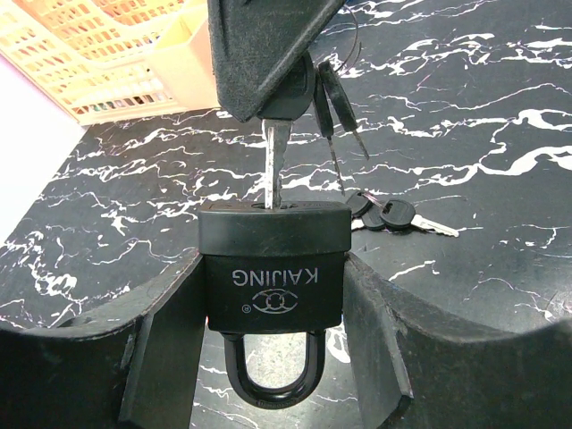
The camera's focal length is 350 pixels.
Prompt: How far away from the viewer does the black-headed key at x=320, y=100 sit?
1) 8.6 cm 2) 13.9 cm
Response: 2) 13.9 cm

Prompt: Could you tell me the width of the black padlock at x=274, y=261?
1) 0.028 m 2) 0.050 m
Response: 2) 0.050 m

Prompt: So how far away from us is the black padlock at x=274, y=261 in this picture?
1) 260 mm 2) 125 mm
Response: 2) 125 mm

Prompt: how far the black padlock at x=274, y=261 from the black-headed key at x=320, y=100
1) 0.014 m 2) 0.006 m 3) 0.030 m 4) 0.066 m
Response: 4) 0.066 m

